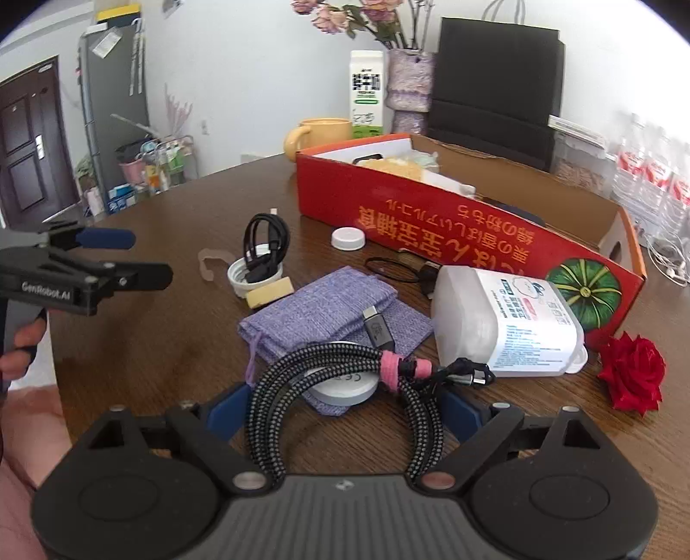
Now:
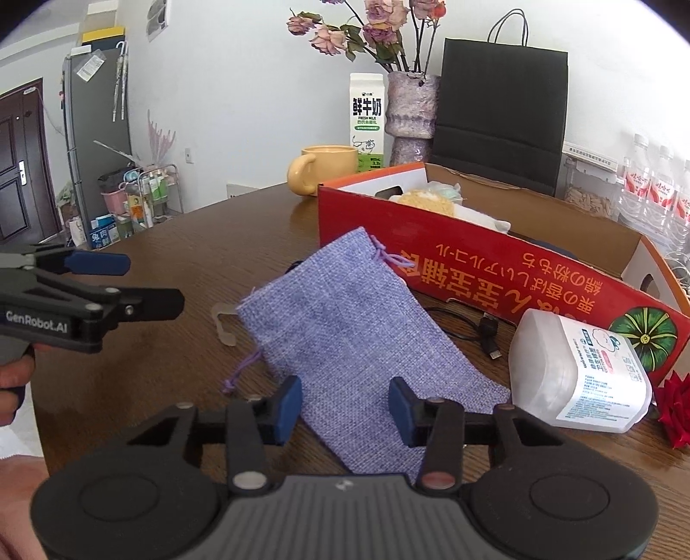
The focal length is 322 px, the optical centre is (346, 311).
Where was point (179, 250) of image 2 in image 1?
[183, 210]
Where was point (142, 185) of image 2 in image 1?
[159, 155]
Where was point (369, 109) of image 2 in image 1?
[368, 84]
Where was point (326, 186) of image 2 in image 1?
[302, 153]
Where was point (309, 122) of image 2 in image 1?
[318, 95]
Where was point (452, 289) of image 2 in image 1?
[402, 240]
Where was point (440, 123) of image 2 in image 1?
[436, 98]
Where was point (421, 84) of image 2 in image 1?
[417, 61]
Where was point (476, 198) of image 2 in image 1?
[454, 166]
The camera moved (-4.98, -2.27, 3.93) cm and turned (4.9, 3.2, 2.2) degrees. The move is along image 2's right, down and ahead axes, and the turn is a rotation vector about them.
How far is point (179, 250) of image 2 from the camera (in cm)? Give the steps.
Match in image 1: (183, 210)
Lens distortion: too large to triangulate
Depth ≈ 33.6 cm
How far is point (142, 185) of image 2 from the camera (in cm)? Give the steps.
Match in image 1: (159, 155)
Lens distortion: too large to triangulate
Depth ≈ 139.5 cm
